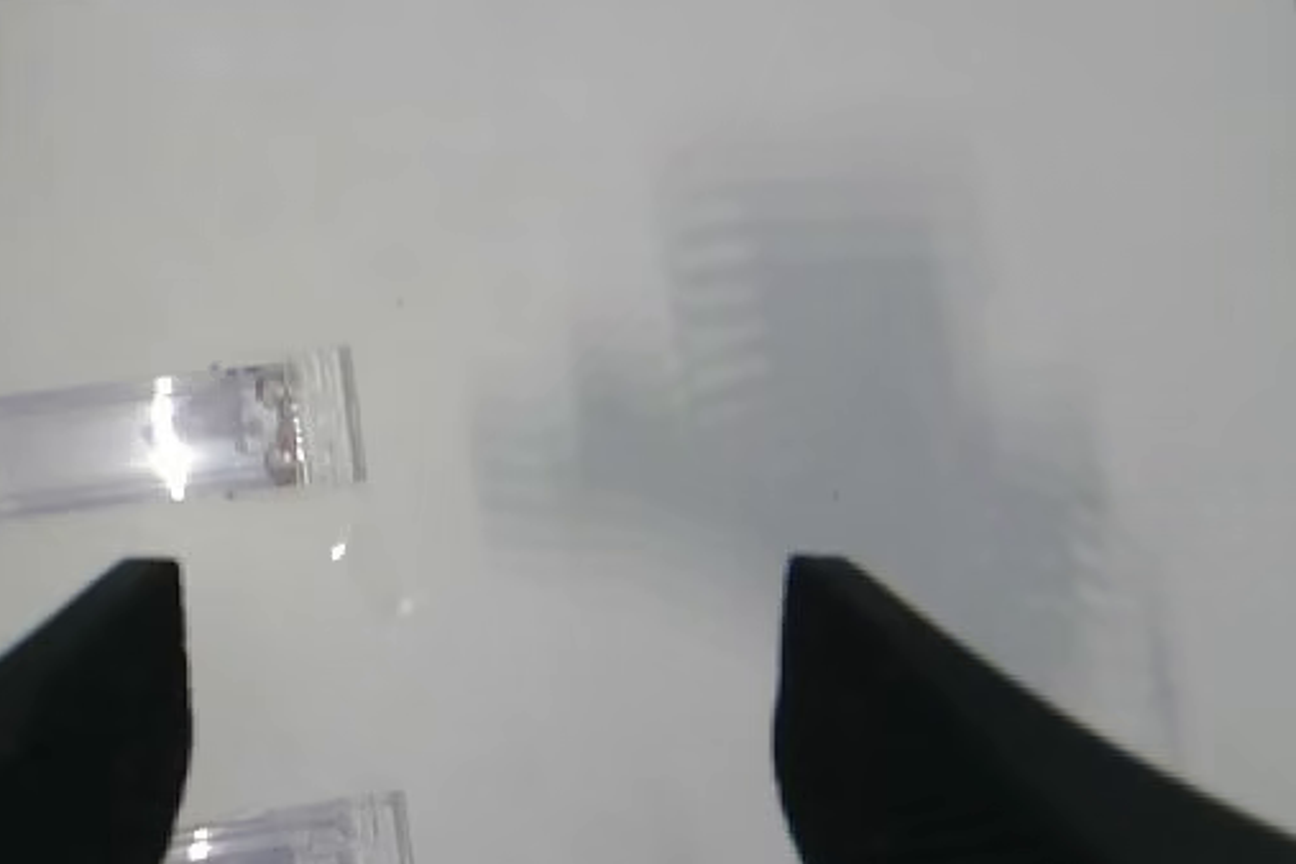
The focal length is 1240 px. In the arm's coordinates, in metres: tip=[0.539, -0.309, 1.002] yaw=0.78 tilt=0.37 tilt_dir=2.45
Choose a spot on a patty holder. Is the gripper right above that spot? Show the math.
Patty holder: at (67, 451)
Spot straight below the gripper: (509, 463)
Offset right in the image ≈ -0.122 m
Offset up in the image ≈ 0.003 m
Image right, in the arm's axes = (cos(yaw), sin(yaw)) = (cos(0.78), sin(0.78)) = (0.711, 0.703)
Image up, in the arm's axes = (-sin(yaw), cos(yaw)) = (-0.703, 0.711)
Move = offset right × image right + offset up × image up = -0.122 × (0.711, 0.703) + 0.003 × (-0.703, 0.711) = (-0.089, -0.084) m
Goal = tip + move = (0.539, -0.309) + (-0.089, -0.084) = (0.450, -0.393) m
Length of the move = √((-0.089)² + (-0.084)²) = 0.122 m
Lined up (within 0.02 m)? 0.122 ≥ 0.02, so no
